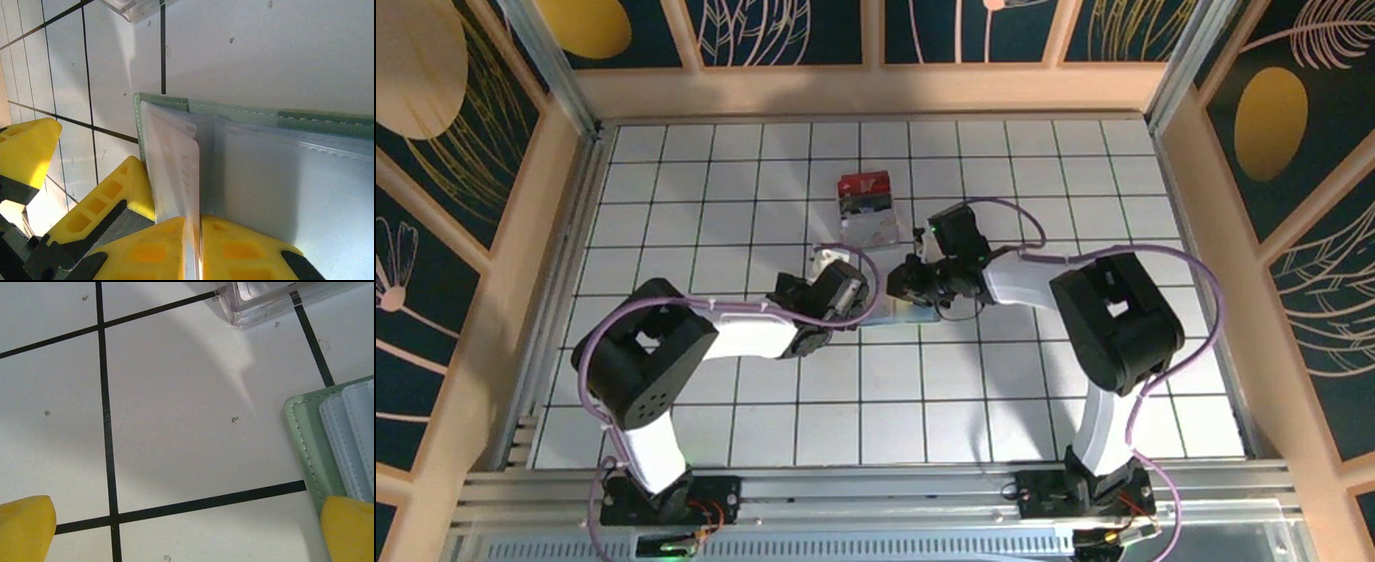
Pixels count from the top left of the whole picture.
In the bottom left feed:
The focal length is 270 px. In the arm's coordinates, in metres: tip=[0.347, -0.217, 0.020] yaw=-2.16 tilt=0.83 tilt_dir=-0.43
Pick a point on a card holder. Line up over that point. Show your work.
Card holder: at (349, 444)
Going straight down, the gripper lands at: (194, 510)
Gap right in the picture ~ 0.058 m
Gap up in the picture ~ 0.022 m
Picture right, in the arm's axes = (cos(yaw), sin(yaw)) = (cos(-2.16), sin(-2.16)) = (-0.556, -0.831)
Picture up, in the arm's axes = (-sin(yaw), cos(yaw)) = (0.831, -0.556)
Move = gap right * picture right + gap up * picture up = 0.058 * (-0.556, -0.831) + 0.022 * (0.831, -0.556) = (-0.014, -0.060) m
Goal = tip + move = (0.347, -0.217) + (-0.014, -0.060) = (0.333, -0.277) m
Length of the move = sqrt((-0.014)**2 + (-0.060)**2) = 0.062 m
Lined up already (within 0.02 m)? 0.062 >= 0.02, so no
